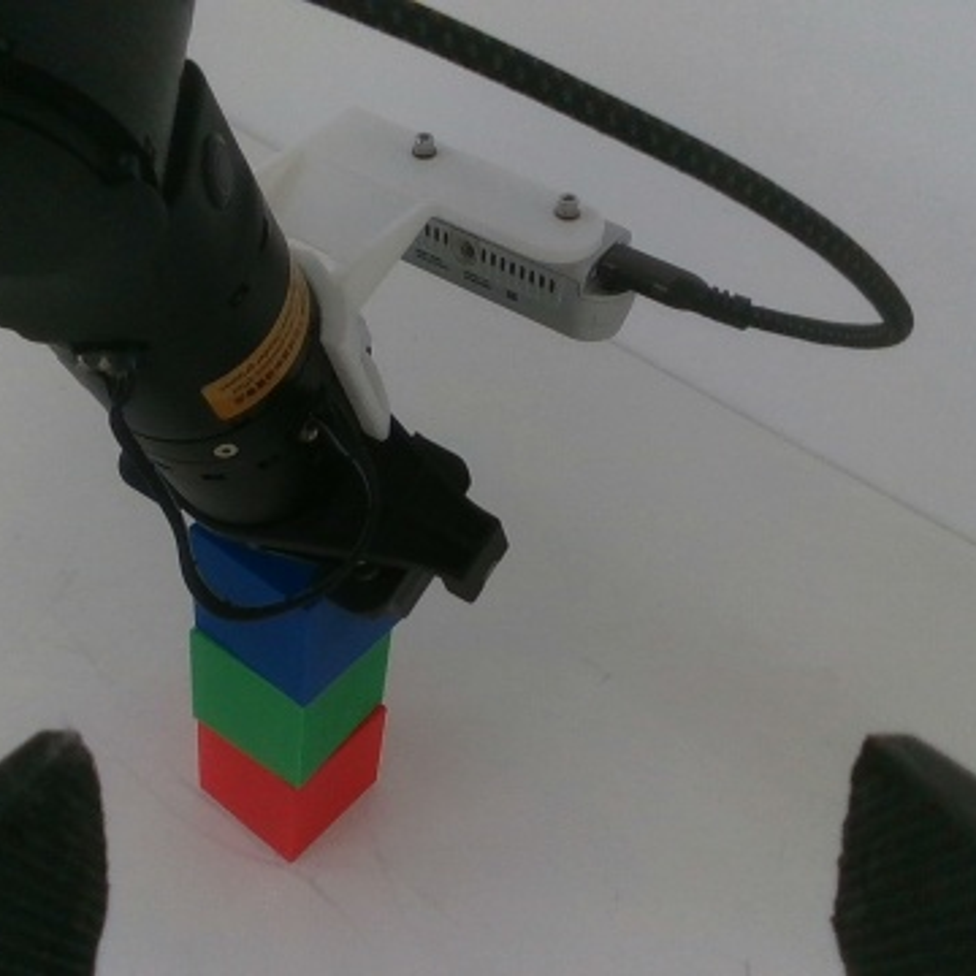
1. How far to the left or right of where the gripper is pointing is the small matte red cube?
56 millimeters left
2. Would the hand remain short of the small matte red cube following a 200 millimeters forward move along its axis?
yes
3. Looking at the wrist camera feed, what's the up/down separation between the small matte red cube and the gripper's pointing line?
203 millimeters down
